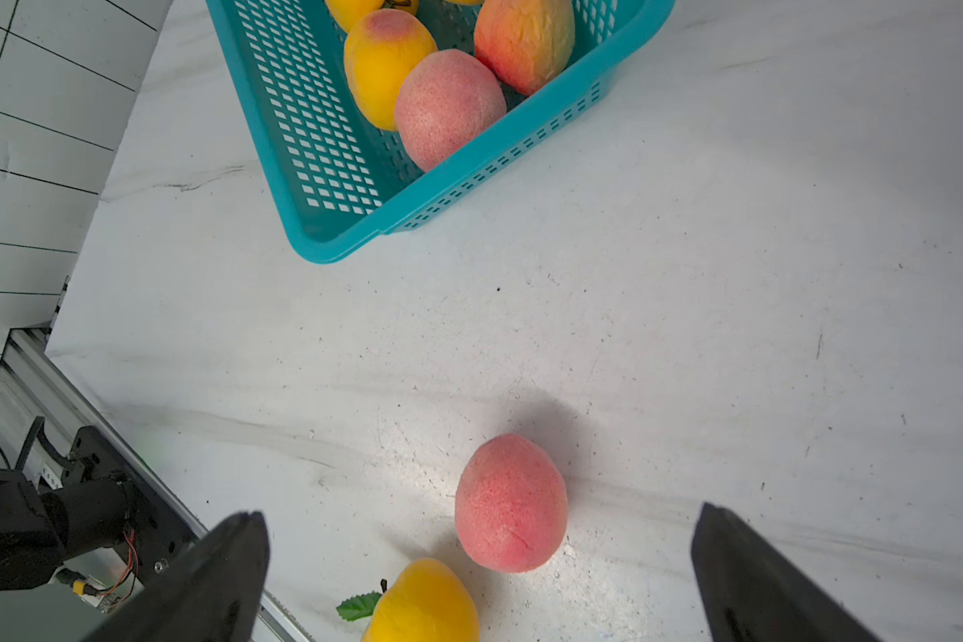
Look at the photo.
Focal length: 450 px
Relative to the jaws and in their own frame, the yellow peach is 3.6 cm to the left, 21.2 cm down and 9.7 cm forward.
